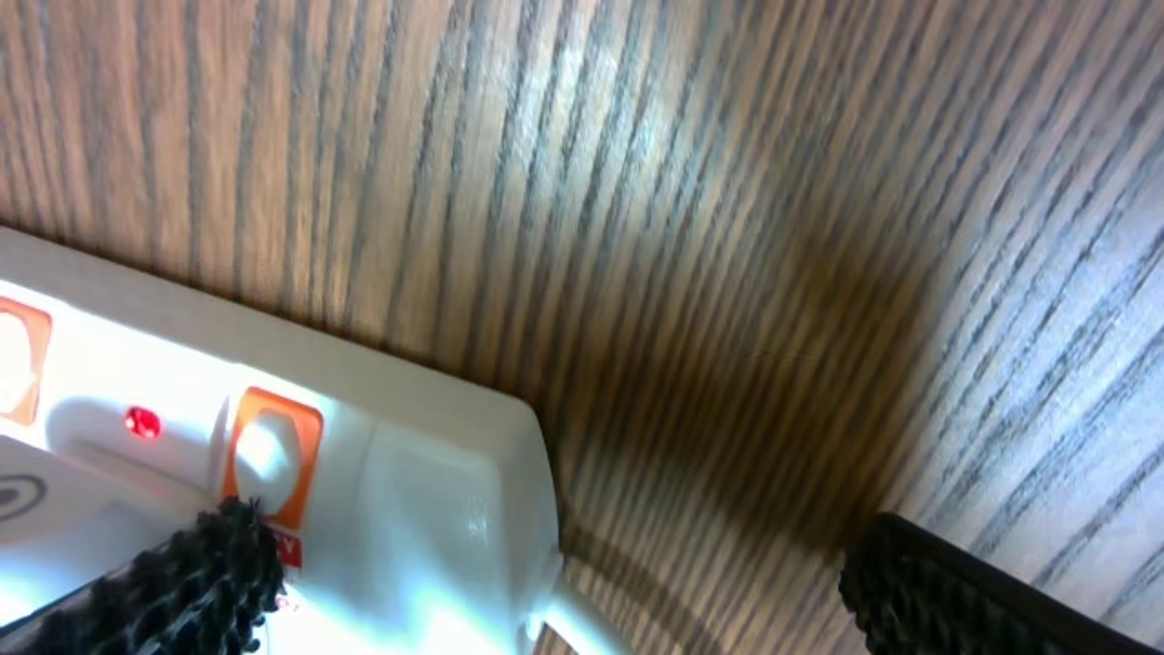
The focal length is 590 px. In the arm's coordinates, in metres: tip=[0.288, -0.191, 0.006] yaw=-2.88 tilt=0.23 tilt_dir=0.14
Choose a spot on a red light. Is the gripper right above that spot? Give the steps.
Red light: at (142, 424)
Spot straight below the gripper: (596, 478)
Error right in the image ≈ -0.074 m
Error up in the image ≈ 0.015 m
Image right, in the arm's axes = (cos(yaw), sin(yaw)) = (cos(-2.88), sin(-2.88)) = (-0.966, -0.259)
Image up, in the arm's axes = (-sin(yaw), cos(yaw)) = (0.259, -0.966)
Move = error right × image right + error up × image up = -0.074 × (-0.966, -0.259) + 0.015 × (0.259, -0.966) = (0.075, 0.005) m
Target = tip + move = (0.288, -0.191) + (0.075, 0.005) = (0.363, -0.186) m
Distance to move = √(0.075² + 0.005²) = 0.075 m
Lined up (within 0.02 m)? 0.075 ≥ 0.02, so no
